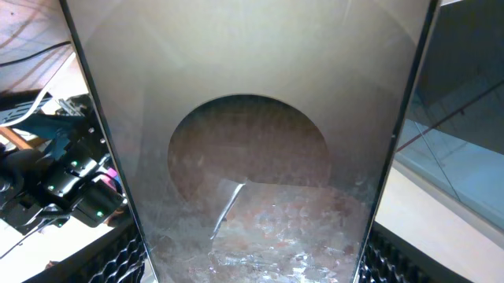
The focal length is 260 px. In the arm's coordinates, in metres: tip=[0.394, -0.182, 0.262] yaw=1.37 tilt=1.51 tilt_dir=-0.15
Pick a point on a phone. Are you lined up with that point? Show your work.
Phone: pixel (252, 118)
Where the gripper would land if lowered vertically: (229, 210)
Offset right in the image ≈ 0.028 m
Offset up in the image ≈ 0.001 m
Image right, in the arm's axes = (cos(yaw), sin(yaw)) = (cos(1.37), sin(1.37)) = (0.199, 0.980)
Image up, in the arm's axes = (-sin(yaw), cos(yaw)) = (-0.980, 0.199)
Move = offset right × image right + offset up × image up = 0.028 × (0.199, 0.980) + 0.001 × (-0.980, 0.199) = (0.005, 0.028) m
New position = tip + move = (0.394, -0.182) + (0.005, 0.028) = (0.399, -0.154) m
Distance to move = √(0.005² + 0.028²) = 0.028 m
Lined up (within 0.02 m)? 0.028 ≥ 0.02, so no
